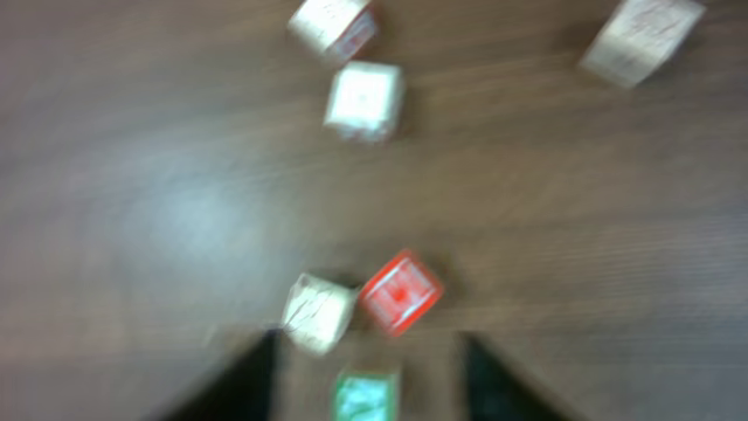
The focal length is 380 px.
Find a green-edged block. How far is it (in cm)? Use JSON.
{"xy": [365, 390], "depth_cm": 19.1}
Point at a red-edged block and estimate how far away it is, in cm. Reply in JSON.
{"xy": [403, 290], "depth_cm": 19.0}
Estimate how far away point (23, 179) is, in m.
0.28
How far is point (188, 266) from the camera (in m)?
0.25
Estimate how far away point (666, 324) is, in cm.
19.2
